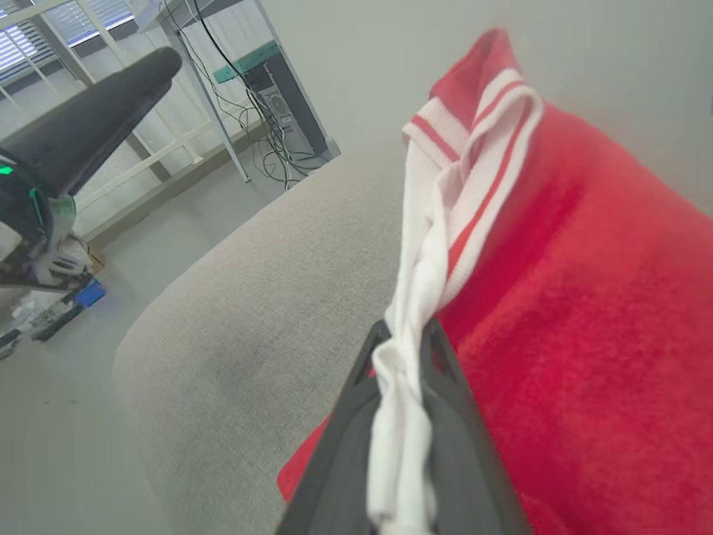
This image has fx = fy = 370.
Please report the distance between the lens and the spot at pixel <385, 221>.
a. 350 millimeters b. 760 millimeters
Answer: a
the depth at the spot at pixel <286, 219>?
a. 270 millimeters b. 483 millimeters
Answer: b
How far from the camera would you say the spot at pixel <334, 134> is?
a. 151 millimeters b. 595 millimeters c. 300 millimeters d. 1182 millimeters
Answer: d
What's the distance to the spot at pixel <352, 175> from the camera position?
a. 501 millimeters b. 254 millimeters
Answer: a
